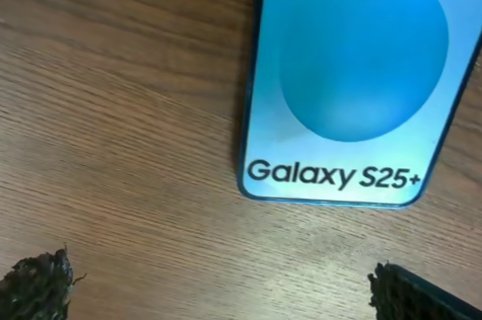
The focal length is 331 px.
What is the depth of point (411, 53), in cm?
10.9
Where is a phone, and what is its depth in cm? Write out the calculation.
Pixel: (359, 82)
Endpoints: (247, 83), (461, 94)
Size in the image = √((461 − 247)² + (94 − 83)²) = 214 px
True size ≈ 7.6 cm
Distance from the camera = focal length × true size ÷ size in the image = 331 × 7.6 ÷ 214 = 11.8 cm
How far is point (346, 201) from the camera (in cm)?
13.3
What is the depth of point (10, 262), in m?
0.150
